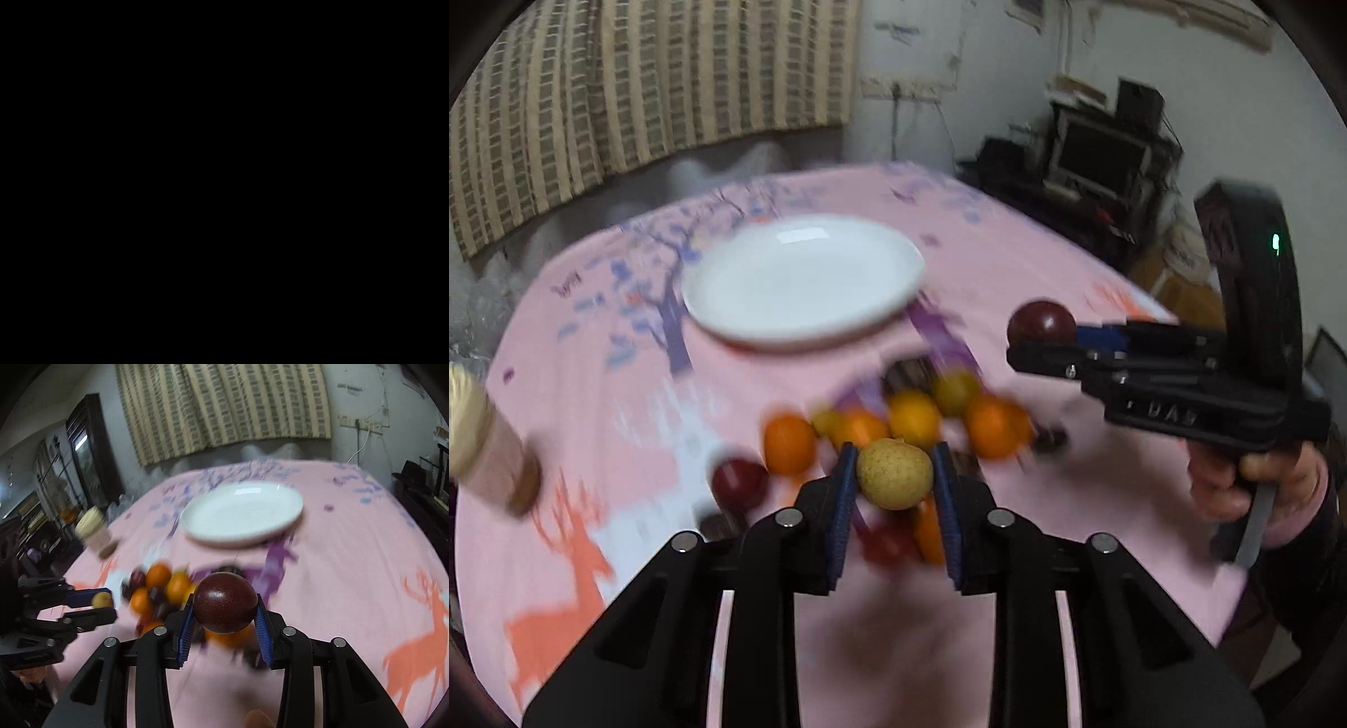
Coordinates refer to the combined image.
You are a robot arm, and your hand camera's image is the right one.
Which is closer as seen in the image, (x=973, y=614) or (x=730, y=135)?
(x=973, y=614)

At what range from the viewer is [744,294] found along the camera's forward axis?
1.110ft

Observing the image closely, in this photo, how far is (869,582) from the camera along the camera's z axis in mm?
166

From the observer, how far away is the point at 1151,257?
1.015 metres

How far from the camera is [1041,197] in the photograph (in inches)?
39.18

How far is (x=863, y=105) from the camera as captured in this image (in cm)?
95.5

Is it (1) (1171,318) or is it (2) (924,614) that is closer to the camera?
(2) (924,614)

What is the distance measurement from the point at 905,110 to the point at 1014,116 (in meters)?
0.566

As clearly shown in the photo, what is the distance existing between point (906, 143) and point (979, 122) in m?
0.377

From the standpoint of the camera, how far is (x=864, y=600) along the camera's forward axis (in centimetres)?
15.9

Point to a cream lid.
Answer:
[463, 420]

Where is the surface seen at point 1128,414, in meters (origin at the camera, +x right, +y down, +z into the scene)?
(0.087, 0.017, 0.106)

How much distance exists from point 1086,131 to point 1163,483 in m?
1.547

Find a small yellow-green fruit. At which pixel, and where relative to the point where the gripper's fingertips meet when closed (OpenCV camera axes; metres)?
(894, 474), offset (0.001, 0.000, -0.021)

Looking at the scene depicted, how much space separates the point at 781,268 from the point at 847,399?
21.0 cm

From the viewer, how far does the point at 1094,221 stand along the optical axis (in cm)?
88.7

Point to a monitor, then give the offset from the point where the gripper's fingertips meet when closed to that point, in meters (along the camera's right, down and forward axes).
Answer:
(1094,152), offset (0.870, -0.969, 0.948)

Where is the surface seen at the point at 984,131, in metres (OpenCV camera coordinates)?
(0.401, -1.041, 1.212)

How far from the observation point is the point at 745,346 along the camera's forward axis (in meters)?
0.285

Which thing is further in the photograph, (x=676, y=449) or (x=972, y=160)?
(x=972, y=160)

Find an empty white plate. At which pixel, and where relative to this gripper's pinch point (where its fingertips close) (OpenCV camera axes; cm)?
[803, 281], offset (-9.8, -13.1, 23.2)
